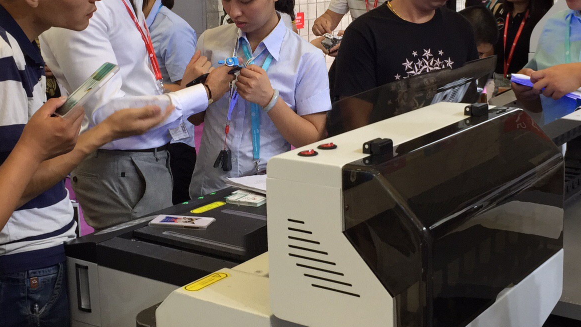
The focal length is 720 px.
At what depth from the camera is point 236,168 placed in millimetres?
2208

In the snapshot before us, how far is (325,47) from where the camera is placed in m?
3.86

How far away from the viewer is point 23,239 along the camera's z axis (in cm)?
151

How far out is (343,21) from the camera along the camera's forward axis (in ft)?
25.4

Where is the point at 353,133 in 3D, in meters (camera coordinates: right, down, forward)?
(0.10, -0.05, 1.17)

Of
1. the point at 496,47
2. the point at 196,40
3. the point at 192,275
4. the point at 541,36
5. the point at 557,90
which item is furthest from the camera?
the point at 496,47

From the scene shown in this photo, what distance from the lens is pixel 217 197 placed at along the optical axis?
5.75 feet

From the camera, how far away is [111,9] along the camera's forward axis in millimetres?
2007

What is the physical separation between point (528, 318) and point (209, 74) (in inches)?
45.5

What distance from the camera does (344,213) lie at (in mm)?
971

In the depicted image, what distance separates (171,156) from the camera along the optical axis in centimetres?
256

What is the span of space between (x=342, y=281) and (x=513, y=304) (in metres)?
0.32

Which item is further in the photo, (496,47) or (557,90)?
(496,47)

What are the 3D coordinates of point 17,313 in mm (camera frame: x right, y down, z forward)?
(-577, 315, 1534)

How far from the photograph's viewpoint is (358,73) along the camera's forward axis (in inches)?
87.4

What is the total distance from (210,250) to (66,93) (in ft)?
3.27

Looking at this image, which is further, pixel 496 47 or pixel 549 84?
pixel 496 47

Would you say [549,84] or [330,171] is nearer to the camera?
[330,171]

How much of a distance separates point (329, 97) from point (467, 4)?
5715 millimetres

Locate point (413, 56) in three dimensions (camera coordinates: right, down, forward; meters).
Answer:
(0.39, -0.34, 2.23)

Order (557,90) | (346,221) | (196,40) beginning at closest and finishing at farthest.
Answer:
(346,221), (557,90), (196,40)

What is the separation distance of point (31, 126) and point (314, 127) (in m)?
1.00

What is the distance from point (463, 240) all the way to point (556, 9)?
8.22ft
